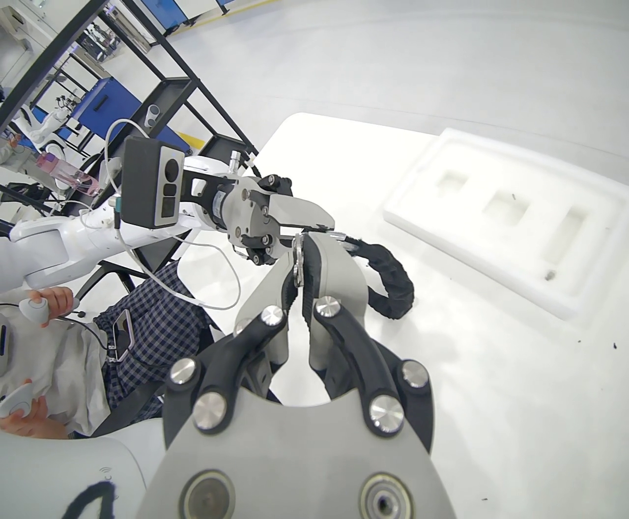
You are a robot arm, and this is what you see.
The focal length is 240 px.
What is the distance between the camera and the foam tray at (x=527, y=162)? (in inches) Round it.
About 14 inches.

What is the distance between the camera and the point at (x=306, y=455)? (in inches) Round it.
About 2 inches.

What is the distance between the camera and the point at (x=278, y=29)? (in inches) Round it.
About 104 inches.

